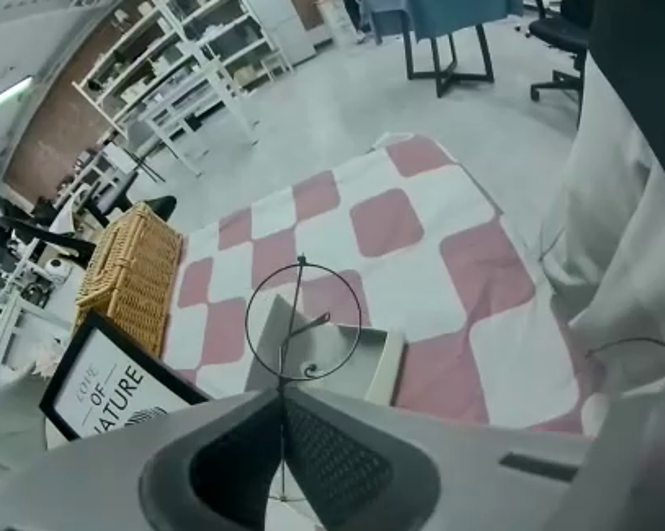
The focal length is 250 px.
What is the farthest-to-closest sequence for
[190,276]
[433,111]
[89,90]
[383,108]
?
[89,90], [383,108], [433,111], [190,276]

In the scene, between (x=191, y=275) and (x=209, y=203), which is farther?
(x=209, y=203)

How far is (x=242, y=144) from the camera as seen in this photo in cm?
214.2

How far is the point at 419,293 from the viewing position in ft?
0.760

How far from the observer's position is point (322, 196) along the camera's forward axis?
0.339 m

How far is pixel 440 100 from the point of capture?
1.515m

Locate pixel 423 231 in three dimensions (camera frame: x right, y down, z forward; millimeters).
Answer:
(97, -36, 260)

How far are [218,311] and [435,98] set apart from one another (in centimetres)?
196.0

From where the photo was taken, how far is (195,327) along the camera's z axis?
29.1 cm

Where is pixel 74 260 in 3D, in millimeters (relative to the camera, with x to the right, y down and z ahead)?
(-1176, -31, 751)

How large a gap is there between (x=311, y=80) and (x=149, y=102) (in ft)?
8.758

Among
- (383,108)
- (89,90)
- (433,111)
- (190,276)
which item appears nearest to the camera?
(190,276)

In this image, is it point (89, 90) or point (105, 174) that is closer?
point (89, 90)

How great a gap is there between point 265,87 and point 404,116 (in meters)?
2.527

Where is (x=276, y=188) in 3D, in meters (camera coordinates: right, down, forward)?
(-0.355, -0.514, 1.562)

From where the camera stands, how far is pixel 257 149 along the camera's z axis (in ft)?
6.469

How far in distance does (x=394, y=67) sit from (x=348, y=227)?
101.72 inches

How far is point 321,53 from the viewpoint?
122.08 inches

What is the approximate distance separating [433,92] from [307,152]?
3.399 feet

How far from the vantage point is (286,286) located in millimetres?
283

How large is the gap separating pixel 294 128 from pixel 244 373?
2.150 metres

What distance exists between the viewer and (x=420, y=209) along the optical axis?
27.4 centimetres

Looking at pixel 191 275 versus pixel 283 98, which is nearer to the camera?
pixel 191 275
